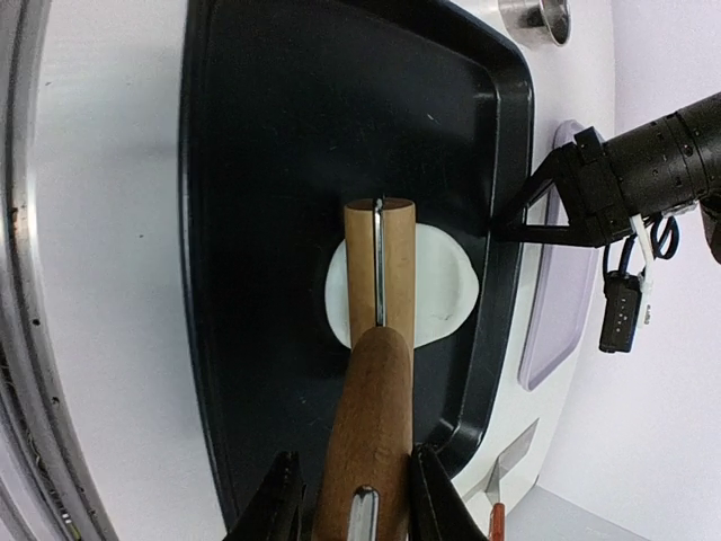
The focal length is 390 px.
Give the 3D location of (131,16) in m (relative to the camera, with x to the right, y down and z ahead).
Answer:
(-0.078, -0.090, 0.101)

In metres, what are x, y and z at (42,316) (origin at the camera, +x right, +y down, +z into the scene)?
(-0.109, 0.016, 0.105)

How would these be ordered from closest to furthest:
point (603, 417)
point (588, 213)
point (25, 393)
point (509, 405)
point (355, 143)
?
point (25, 393) → point (355, 143) → point (588, 213) → point (509, 405) → point (603, 417)

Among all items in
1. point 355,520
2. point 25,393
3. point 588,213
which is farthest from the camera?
point 588,213

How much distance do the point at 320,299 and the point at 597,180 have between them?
17.0 cm

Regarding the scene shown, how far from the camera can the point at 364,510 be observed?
70 mm

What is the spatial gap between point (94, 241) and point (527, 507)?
88.0cm

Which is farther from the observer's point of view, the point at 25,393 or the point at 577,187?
the point at 577,187

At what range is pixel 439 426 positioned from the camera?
0.991 feet

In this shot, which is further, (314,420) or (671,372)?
(671,372)

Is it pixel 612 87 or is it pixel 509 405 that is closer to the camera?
pixel 509 405

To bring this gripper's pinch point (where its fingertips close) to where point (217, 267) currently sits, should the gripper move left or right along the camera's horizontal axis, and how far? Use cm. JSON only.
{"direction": "left", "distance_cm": 5.3}

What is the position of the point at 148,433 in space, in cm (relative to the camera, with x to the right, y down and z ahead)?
(-8.8, 7.0, 14.1)

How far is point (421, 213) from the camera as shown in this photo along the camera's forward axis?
8.77 inches

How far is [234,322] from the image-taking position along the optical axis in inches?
6.22

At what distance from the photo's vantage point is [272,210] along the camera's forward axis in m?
0.159

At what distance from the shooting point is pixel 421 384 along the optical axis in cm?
26.6

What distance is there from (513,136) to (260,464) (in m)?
0.269

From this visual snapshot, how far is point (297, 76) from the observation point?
15.1 cm

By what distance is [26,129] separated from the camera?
0.292 ft

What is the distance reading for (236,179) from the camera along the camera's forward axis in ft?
0.475

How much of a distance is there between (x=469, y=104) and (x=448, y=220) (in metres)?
0.080

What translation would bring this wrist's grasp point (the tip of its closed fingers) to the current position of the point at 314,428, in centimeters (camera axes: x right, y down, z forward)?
(-2.0, 3.6, 11.0)

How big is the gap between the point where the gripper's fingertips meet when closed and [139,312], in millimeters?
95

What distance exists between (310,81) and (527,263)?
10.85 inches

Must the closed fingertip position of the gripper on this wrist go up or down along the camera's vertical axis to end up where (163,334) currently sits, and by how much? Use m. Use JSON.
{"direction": "up", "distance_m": 0.027}

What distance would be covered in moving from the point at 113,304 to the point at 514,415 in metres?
0.456
